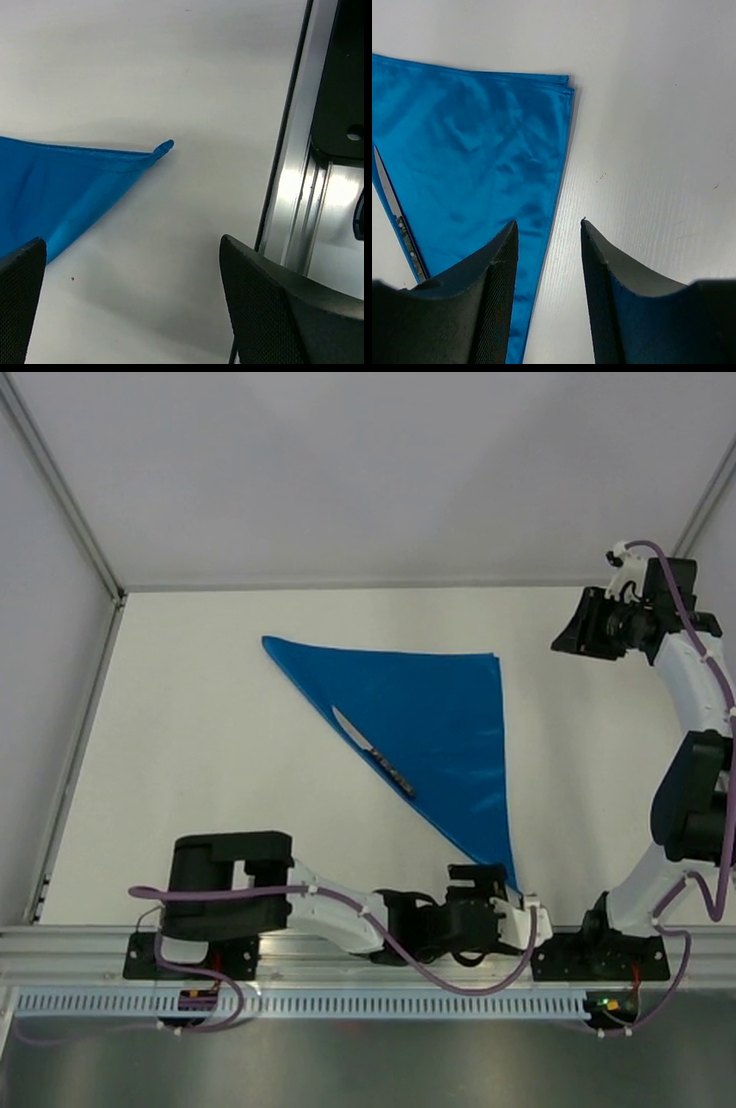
<question>Tell me how far the end effector's fingertips are from the rail at pixel (292, 210). In cm, please. Format: JSON</question>
<answer>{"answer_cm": 7.1}</answer>
